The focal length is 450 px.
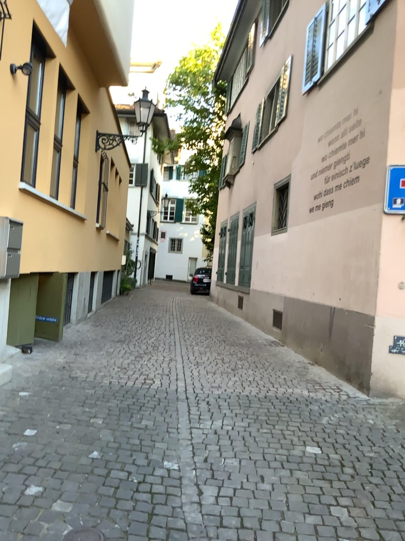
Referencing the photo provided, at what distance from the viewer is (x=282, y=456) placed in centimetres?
332

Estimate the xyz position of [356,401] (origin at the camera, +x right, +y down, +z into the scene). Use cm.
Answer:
(166, 146, 479)

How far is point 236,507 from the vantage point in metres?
2.63

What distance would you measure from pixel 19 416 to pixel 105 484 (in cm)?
124

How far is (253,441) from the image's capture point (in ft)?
11.7

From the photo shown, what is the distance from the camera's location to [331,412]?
174 inches

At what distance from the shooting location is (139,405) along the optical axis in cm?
416

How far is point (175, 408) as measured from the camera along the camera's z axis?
13.8 feet

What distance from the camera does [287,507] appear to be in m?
2.66

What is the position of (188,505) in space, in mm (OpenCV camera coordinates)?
(-81, 1389, 2594)

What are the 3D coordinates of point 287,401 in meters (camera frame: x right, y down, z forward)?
(0.88, 1.41, 4.62)

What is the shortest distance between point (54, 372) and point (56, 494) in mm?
2614

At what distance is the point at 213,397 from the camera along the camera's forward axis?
4590 millimetres

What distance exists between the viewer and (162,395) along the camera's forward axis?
4516mm
